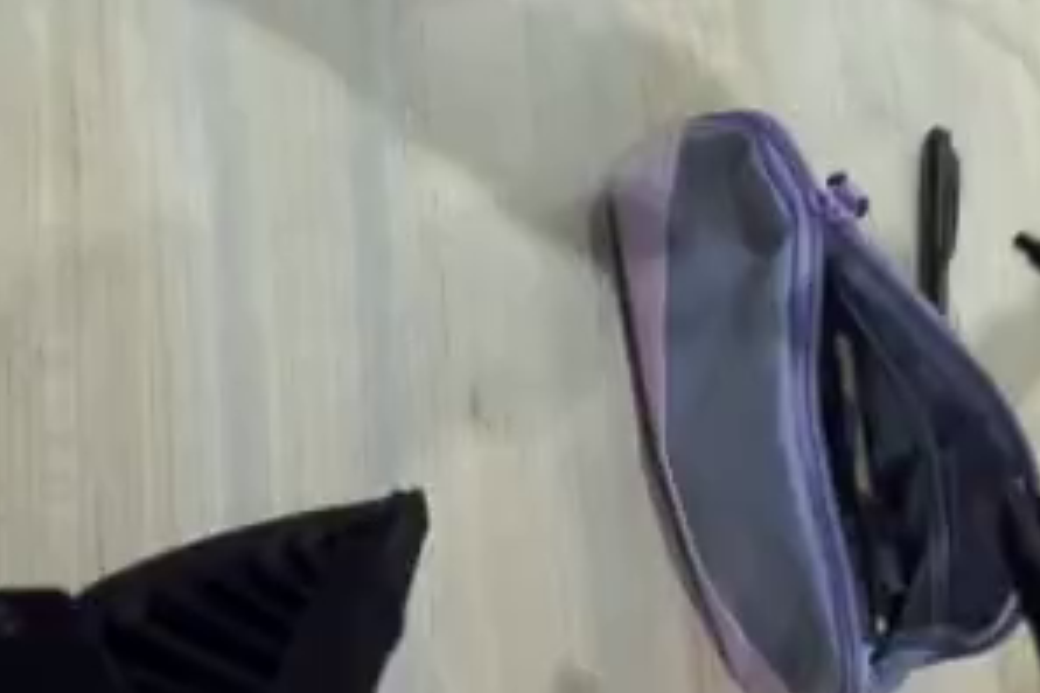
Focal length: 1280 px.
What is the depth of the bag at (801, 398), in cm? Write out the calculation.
Physical size ≈ 21.7 cm
Opposite edges: (672, 133), (929, 662)
Size in pixels = √((929 - 672)² + (662 - 133)²) = 588 px
Distance = focal length · physical size / size in pixels = 1280 · 21.7 / 588 = 47.2 cm
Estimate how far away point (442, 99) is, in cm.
47.8
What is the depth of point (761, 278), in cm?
42.9
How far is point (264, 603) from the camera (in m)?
0.150
